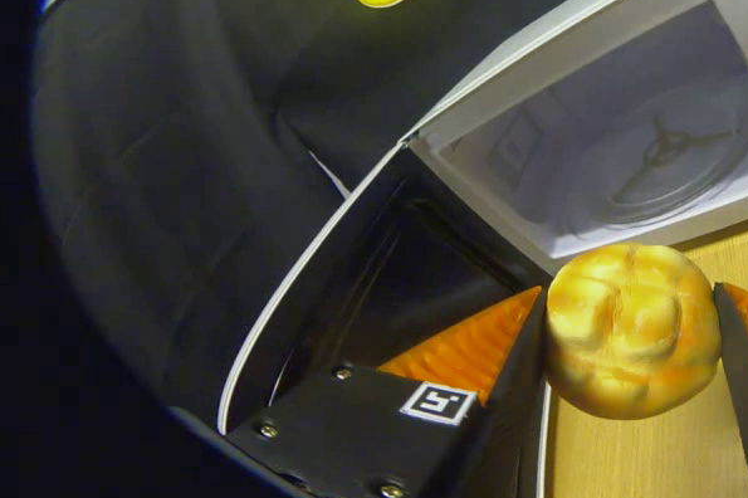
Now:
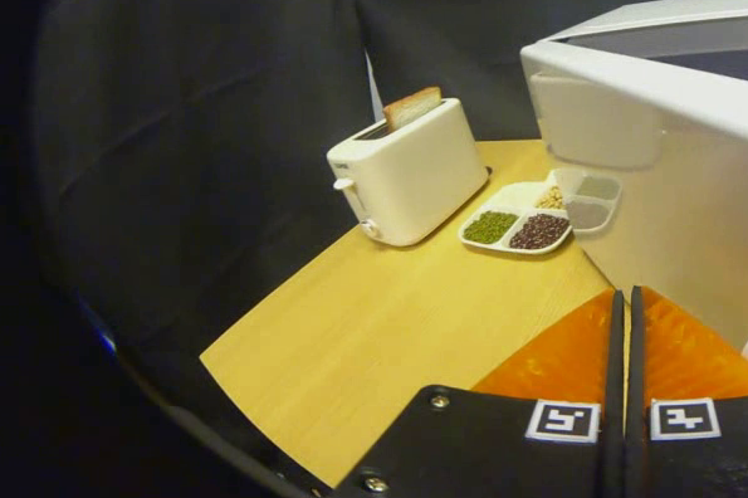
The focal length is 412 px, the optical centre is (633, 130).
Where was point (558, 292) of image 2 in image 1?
hidden
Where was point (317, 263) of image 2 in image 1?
hidden
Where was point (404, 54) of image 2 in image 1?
[357, 156]
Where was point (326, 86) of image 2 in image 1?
[308, 212]
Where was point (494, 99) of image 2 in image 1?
hidden
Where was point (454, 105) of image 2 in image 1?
hidden
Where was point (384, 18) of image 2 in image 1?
[323, 131]
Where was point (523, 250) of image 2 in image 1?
hidden
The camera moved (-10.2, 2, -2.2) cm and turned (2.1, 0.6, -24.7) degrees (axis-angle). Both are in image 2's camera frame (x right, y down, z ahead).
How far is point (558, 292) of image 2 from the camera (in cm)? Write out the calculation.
Same point in image 1: hidden, so can't triangulate
Depth by eye ≈ 35.2 cm
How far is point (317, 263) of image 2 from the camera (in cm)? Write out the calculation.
Same point in image 1: hidden, so can't triangulate
Depth by eye ≈ 44.3 cm
